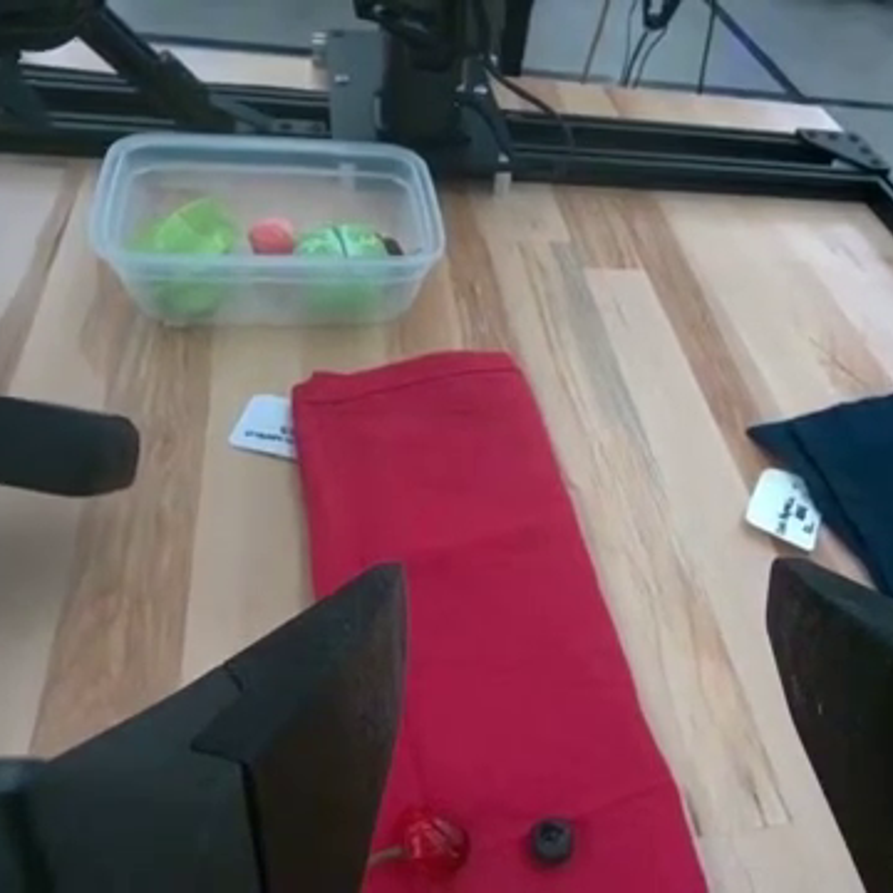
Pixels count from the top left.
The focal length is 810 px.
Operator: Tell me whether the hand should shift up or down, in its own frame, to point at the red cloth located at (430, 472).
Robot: down
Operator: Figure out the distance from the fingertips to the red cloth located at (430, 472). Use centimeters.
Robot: 26.5 cm
